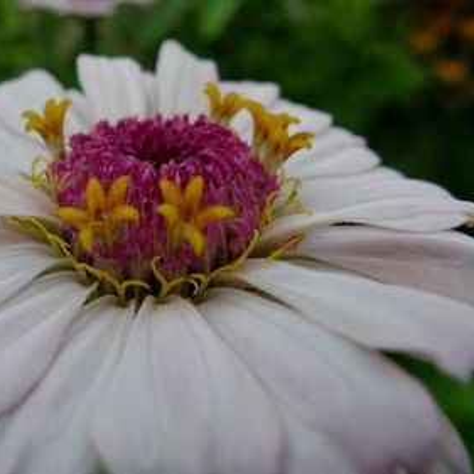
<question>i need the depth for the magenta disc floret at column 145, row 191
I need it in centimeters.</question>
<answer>Approximately 13 centimeters</answer>
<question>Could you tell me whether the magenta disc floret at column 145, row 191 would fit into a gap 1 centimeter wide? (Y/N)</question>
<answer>N</answer>
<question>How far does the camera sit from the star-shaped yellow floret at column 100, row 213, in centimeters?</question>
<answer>Approximately 13 centimeters</answer>
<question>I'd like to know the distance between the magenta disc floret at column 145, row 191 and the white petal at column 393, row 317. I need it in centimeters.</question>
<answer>Approximately 3 centimeters</answer>
